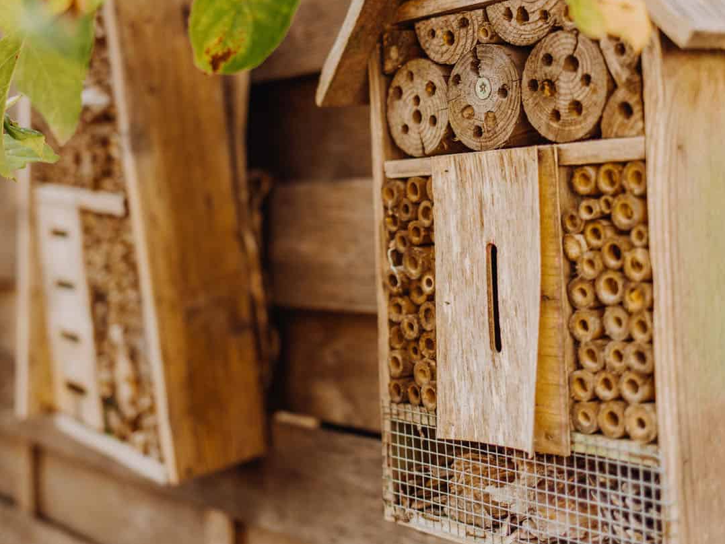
The depth of the drilled wooden log at (565, 86) is 19.5 inches.
The distance from the drilled wooden log at (565, 86) to the wire mesh screen at (534, 501) is 6.6 inches.
The distance from the camera to the wire mesh screen is 19.9 inches.
From where the picture was taken, the point at (656, 452) is about 18.4 inches away.
The real-world distance between the point at (412, 414) and the point at (456, 182) is approximately 4.3 inches.
